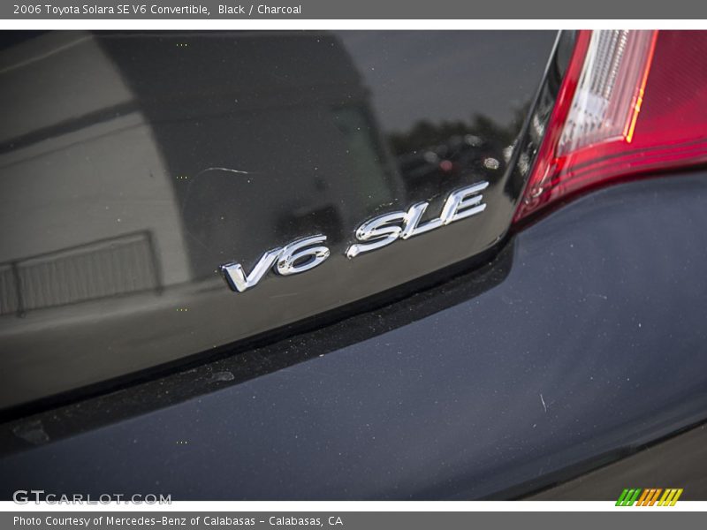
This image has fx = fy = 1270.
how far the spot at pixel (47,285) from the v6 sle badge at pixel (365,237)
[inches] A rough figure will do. 8
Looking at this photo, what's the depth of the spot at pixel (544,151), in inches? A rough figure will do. 35
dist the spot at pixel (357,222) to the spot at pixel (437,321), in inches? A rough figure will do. 4
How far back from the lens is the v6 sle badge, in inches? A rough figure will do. 34
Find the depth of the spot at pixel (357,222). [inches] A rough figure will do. 33
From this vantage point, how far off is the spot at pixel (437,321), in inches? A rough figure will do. 35
